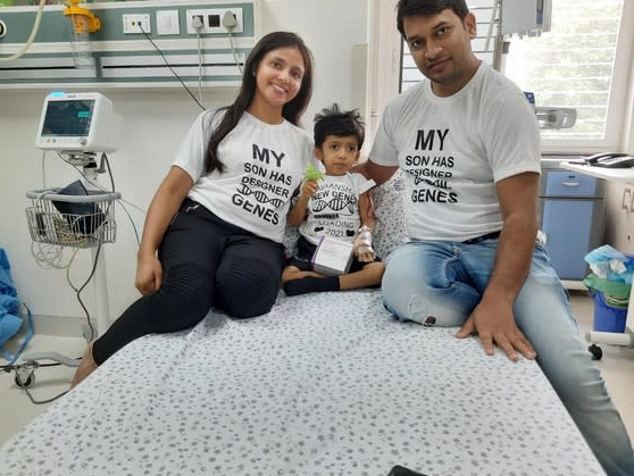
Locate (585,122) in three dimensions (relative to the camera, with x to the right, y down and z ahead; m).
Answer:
(1.80, -0.78, 3.12)

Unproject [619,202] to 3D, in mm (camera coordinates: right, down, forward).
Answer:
(1826, -213, 2816)

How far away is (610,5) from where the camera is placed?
2.94 meters

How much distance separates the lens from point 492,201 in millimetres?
1266

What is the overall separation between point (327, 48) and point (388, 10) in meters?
0.83

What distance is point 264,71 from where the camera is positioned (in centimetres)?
153

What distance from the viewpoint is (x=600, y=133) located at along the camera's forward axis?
312 cm

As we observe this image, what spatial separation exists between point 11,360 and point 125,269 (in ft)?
2.02

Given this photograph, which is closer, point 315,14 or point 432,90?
point 432,90

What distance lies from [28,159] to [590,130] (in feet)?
11.1

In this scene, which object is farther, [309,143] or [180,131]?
[180,131]

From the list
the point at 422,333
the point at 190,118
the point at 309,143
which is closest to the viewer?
the point at 422,333

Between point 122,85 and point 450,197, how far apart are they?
5.09 ft

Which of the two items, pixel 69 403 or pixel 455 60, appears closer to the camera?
pixel 69 403

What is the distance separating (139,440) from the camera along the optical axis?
0.72 meters

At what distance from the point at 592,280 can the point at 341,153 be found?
147 centimetres

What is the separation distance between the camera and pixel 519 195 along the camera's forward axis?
115 centimetres

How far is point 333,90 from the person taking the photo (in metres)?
2.01

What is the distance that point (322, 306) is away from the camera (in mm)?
1267

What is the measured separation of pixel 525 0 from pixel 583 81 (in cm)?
182

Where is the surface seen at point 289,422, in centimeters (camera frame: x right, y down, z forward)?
(-5, 31, 77)

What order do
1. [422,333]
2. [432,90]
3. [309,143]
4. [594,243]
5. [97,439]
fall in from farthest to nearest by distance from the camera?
[594,243] → [309,143] → [432,90] → [422,333] → [97,439]

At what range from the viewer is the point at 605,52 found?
9.89ft
